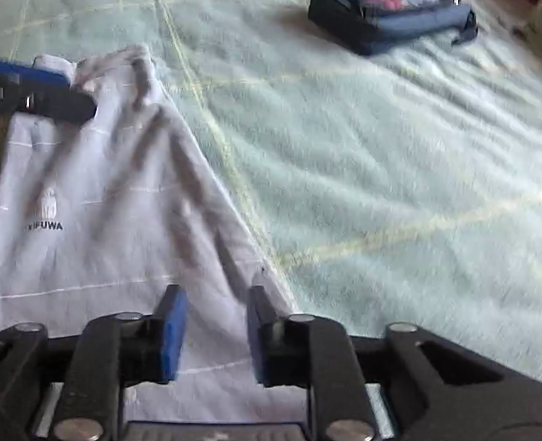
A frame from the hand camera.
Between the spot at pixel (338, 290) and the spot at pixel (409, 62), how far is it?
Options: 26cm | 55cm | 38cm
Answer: 26cm
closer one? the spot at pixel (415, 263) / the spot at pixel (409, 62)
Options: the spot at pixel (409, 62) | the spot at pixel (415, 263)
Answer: the spot at pixel (415, 263)
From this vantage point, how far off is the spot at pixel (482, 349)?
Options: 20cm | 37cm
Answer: 20cm
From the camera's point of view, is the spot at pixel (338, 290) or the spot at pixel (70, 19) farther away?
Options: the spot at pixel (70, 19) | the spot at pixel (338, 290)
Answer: the spot at pixel (70, 19)
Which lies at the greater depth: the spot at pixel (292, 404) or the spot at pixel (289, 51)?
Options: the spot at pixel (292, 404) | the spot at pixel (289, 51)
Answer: the spot at pixel (289, 51)
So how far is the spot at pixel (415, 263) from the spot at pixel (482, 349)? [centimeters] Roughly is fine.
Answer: 6cm
